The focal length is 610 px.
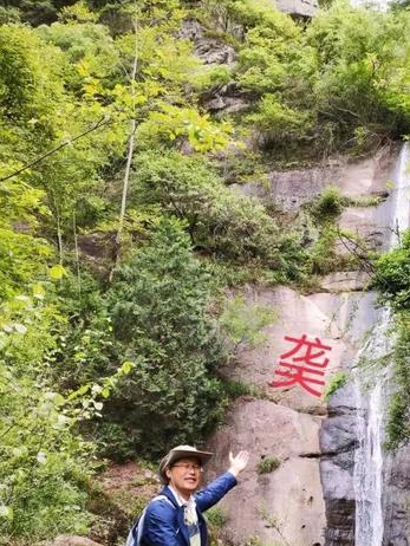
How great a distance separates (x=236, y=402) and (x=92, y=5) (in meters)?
16.8

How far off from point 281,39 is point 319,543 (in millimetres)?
16818

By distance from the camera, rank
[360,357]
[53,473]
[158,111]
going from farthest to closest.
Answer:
[360,357]
[53,473]
[158,111]

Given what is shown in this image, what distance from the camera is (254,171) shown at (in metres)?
21.2

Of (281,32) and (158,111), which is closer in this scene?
(158,111)

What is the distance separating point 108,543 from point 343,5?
62.5ft

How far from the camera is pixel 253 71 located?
21477 mm

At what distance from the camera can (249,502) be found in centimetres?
1420

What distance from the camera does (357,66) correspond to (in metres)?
18.9

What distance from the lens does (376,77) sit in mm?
6336

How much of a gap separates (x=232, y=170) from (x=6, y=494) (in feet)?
60.6

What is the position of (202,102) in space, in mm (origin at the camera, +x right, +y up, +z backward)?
(-10, 6015, -22678)

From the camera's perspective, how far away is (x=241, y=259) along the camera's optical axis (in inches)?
738

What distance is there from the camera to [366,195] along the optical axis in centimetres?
2010

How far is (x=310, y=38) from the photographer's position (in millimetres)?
22443

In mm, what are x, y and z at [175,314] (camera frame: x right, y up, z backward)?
(-687, -1026, -14750)

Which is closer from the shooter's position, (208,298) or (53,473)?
(53,473)

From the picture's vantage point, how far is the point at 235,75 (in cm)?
2293

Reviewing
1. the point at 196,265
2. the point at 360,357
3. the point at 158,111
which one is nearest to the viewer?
the point at 158,111

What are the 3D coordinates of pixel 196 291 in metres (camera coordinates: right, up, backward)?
(-0.18, -0.47, -15.10)

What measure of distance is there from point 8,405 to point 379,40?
17.9 metres

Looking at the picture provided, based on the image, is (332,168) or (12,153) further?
(332,168)

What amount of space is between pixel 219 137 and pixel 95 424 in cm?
1186
